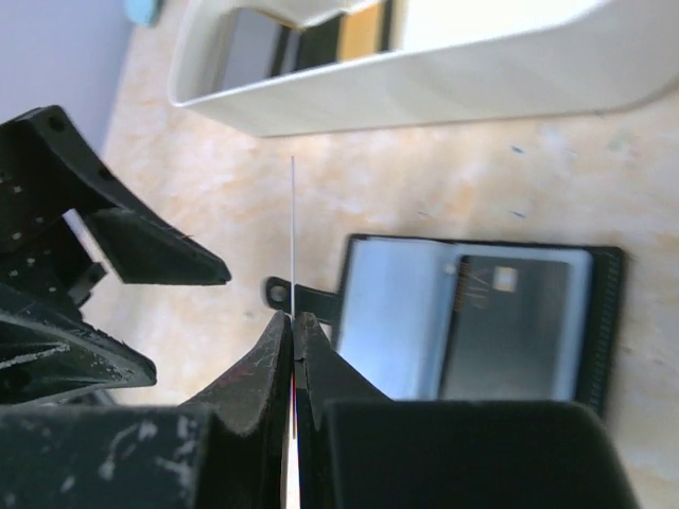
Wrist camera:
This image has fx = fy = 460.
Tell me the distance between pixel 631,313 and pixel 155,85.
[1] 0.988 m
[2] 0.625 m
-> [2]
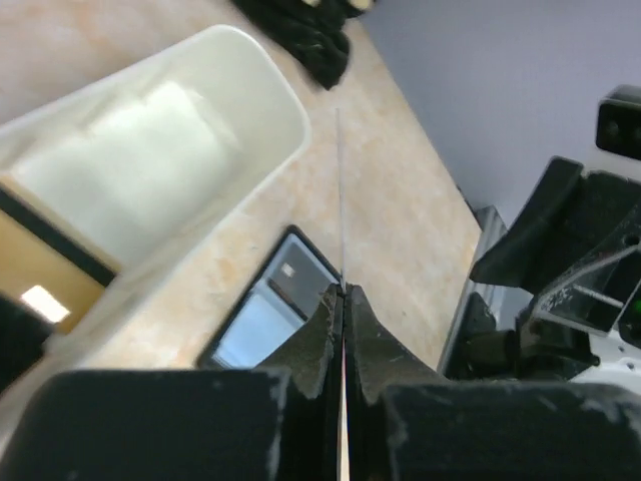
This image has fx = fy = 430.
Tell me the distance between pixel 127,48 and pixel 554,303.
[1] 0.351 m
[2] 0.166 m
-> [1]
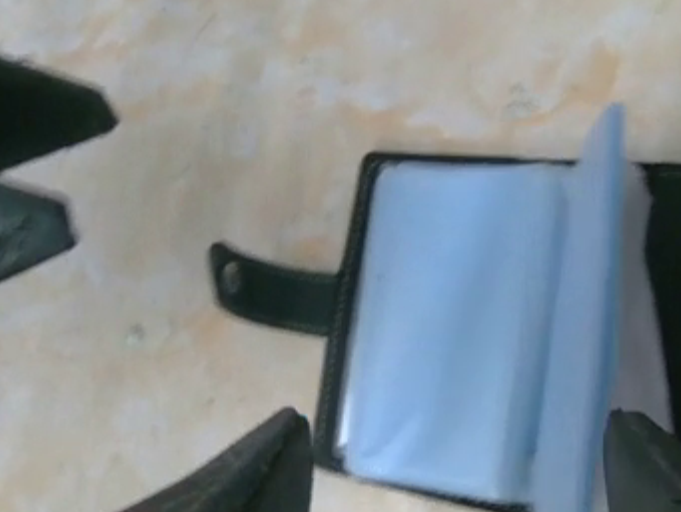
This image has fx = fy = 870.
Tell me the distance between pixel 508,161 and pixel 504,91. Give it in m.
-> 0.023 m.
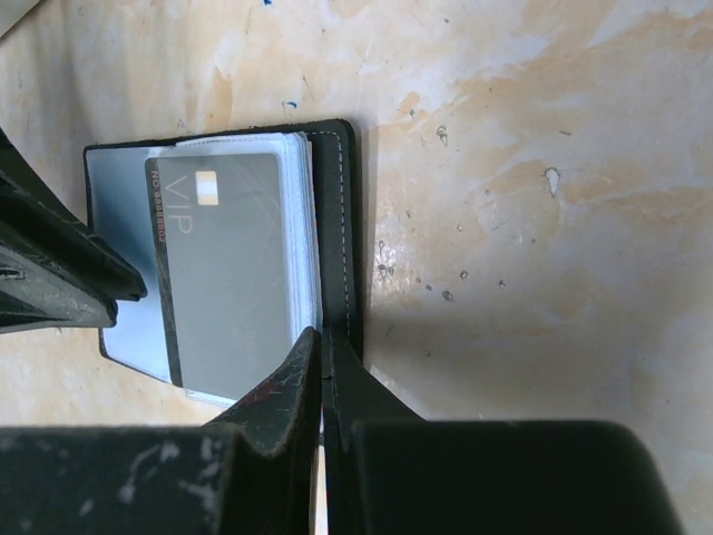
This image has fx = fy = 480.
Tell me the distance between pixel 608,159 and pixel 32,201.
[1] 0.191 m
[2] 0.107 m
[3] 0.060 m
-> [1]
